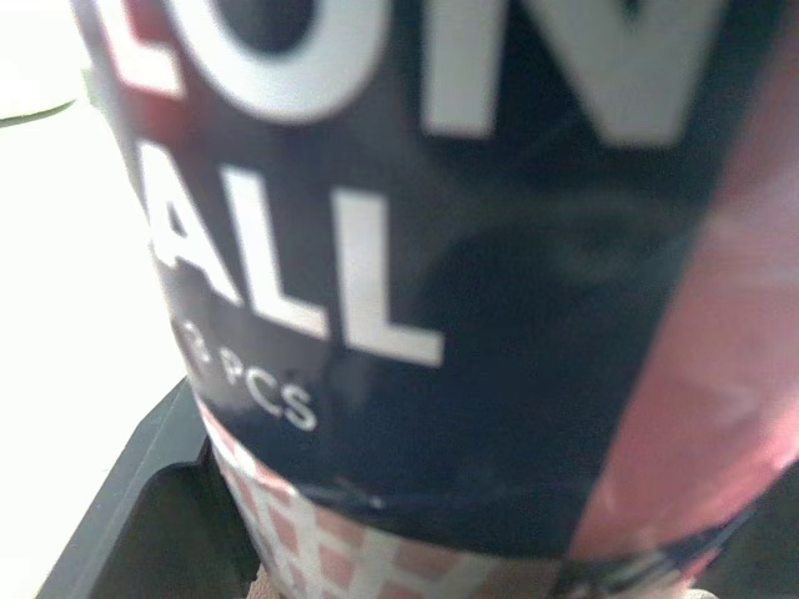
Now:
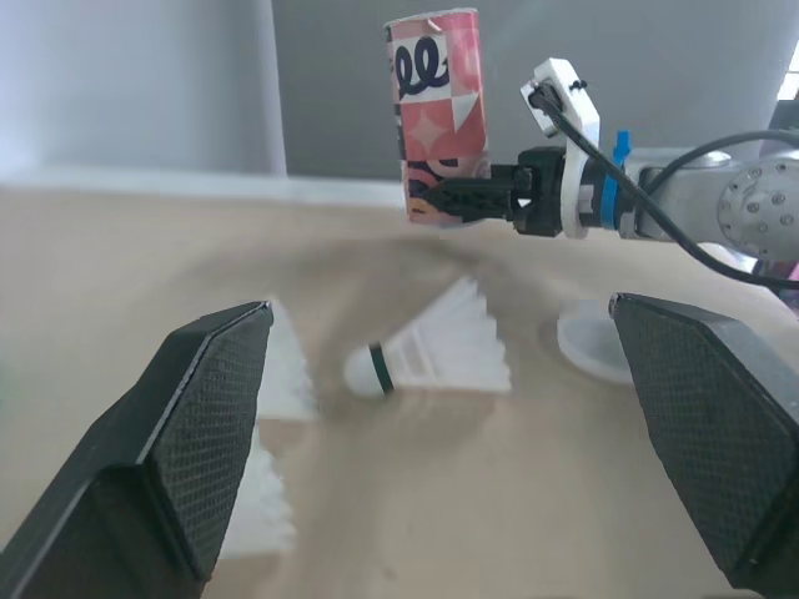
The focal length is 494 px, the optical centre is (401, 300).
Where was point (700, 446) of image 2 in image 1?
on the gripper
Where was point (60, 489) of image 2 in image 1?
on the gripper
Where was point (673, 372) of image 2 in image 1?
on the gripper
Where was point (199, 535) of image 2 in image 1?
on the gripper
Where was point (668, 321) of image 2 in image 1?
on the gripper
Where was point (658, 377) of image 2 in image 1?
on the gripper
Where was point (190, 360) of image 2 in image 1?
on the gripper
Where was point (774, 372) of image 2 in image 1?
on the gripper
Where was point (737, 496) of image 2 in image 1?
on the gripper
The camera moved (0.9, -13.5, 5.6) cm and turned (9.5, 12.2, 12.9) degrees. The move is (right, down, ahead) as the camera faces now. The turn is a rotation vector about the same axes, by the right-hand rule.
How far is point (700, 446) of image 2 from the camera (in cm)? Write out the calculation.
In image 1: it moves with the camera, so can't triangulate
Depth by eye ≈ 7.1 cm
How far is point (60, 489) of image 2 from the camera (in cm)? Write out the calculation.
In image 1: it moves with the camera, so can't triangulate
Depth by eye ≈ 5.4 cm
